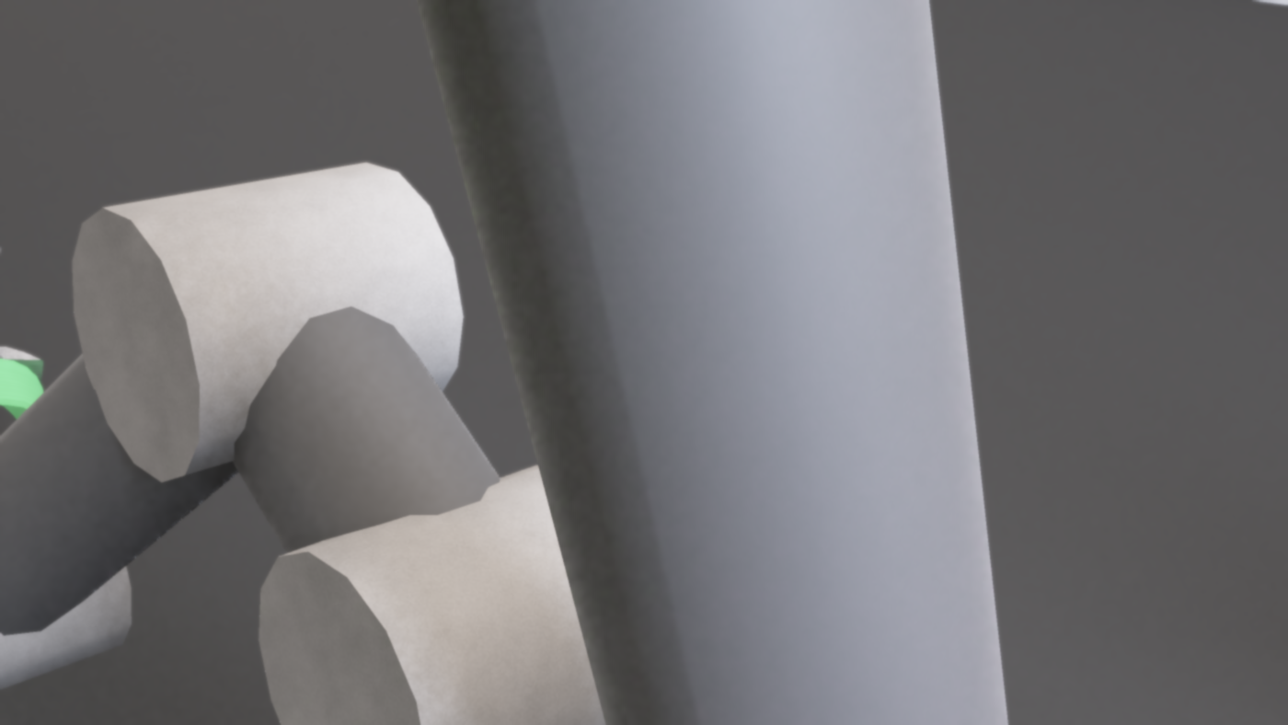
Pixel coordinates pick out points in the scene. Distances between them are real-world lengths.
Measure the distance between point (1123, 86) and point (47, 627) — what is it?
217.1 centimetres

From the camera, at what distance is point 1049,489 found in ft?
3.14

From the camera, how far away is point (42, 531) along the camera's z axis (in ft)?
1.70

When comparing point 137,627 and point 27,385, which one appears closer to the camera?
point 27,385

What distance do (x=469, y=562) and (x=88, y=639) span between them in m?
0.27

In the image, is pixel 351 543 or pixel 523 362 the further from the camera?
pixel 351 543

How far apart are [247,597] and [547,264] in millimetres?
646

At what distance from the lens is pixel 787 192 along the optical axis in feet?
0.71

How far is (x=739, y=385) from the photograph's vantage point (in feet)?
0.74

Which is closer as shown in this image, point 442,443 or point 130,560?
point 442,443

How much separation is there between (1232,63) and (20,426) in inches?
99.85

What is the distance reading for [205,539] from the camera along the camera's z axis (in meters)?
0.89

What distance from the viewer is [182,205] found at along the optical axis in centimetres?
44.9

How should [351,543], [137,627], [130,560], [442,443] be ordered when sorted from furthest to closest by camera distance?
[137,627] → [130,560] → [442,443] → [351,543]

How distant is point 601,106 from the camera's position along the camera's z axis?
0.21 meters

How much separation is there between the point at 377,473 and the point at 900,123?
24.2 centimetres

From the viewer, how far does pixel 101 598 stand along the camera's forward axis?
0.59m

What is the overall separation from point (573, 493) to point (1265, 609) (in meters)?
0.67

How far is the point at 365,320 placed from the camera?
1.497 feet

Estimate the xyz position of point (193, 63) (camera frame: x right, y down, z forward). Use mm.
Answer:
(-802, -532, 2649)

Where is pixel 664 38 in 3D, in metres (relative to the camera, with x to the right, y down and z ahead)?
(0.003, -0.044, 0.203)

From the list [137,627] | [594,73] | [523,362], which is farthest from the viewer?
[137,627]

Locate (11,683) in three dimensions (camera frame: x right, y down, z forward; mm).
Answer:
(-249, 126, 586)
